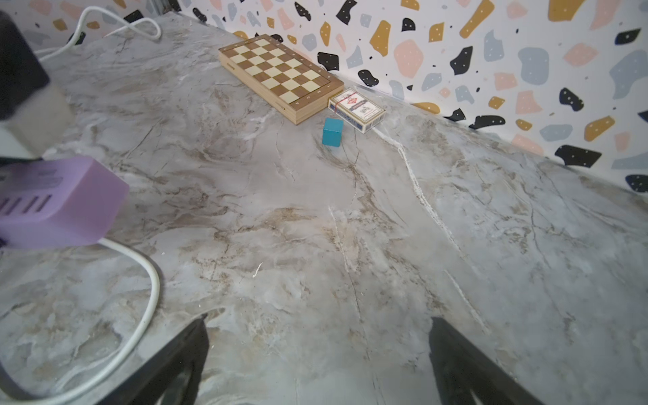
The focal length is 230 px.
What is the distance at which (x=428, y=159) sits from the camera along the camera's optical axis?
0.37m

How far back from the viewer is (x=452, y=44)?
0.39 meters

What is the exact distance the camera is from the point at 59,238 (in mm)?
142

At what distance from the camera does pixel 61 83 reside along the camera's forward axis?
0.42 meters

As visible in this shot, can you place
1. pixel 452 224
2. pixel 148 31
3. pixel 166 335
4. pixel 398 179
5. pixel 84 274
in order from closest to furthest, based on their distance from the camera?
1. pixel 166 335
2. pixel 84 274
3. pixel 452 224
4. pixel 398 179
5. pixel 148 31

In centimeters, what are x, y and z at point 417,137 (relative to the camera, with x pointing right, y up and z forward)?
(17.3, 10.4, 39.9)

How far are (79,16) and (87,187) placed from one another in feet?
2.27

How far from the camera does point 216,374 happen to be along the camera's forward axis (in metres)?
0.20

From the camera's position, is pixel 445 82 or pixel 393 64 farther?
pixel 393 64

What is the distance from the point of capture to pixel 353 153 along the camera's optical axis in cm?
36.9

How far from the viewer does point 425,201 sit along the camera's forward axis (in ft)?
1.06

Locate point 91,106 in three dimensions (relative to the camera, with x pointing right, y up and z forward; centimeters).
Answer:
(-39.3, 15.2, 38.9)

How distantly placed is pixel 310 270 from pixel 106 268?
22.3 cm

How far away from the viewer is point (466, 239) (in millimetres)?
296

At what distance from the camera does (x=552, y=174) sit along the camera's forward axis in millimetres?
370

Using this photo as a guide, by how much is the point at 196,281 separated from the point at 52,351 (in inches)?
4.95

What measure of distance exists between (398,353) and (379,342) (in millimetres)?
19

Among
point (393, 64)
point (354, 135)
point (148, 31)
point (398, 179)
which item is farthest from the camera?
point (148, 31)

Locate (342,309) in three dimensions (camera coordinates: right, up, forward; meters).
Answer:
(0.024, -0.107, 0.241)

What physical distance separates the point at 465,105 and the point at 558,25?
14.3 centimetres

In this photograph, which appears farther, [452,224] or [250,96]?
[250,96]

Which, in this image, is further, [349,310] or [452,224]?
[452,224]

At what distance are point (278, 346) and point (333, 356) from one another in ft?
0.17
